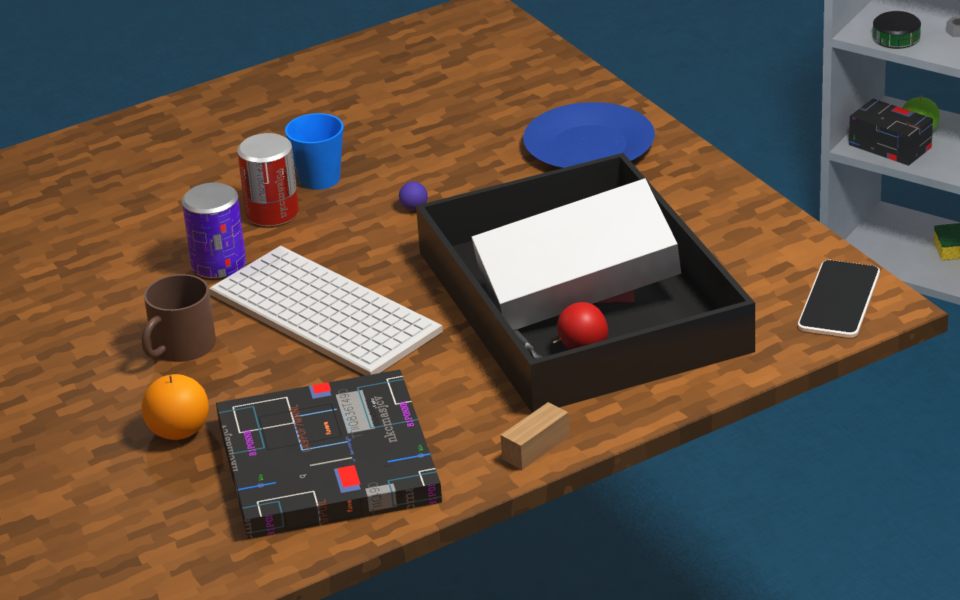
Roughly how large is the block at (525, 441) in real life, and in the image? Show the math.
Actual span ~ 9.7 cm
Endpoints: (502, 458), (568, 413)
Apparent span = sqrt((568 - 502)**2 + (458 - 413)**2) = 80 px
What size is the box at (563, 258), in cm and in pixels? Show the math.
Actual span ~ 24.2 cm
Endpoints: (486, 285), (666, 224)
Apparent span = sqrt((666 - 486)**2 + (285 - 224)**2) = 190 px
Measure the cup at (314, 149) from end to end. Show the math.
Actual span ~ 10.9 cm
Endpoints: (314, 113), (314, 189)
Apparent span = 189 - 113 = 76 px
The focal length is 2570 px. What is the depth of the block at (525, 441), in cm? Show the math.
Depth = focal length * actual span / apparent span = 2570 * 9.7 / 80 = 311.6 cm
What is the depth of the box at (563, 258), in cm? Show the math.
Depth = focal length * actual span / apparent span = 2570 * 24.2 / 190 = 327.3 cm
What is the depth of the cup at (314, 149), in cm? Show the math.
Depth = focal length * actual span / apparent span = 2570 * 10.9 / 76 = 368.6 cm
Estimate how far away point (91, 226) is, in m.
3.544
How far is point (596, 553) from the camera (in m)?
4.243
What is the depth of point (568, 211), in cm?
329.0
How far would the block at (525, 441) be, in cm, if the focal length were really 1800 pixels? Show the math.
Depth = focal length * actual span / apparent span = 1800 * 9.7 / 80 = 218.2 cm
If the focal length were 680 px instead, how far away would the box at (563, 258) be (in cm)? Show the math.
Depth = focal length * actual span / apparent span = 680 * 24.2 / 190 = 86.6 cm
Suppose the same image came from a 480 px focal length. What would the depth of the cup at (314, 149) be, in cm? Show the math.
Depth = focal length * actual span / apparent span = 480 * 10.9 / 76 = 68.8 cm
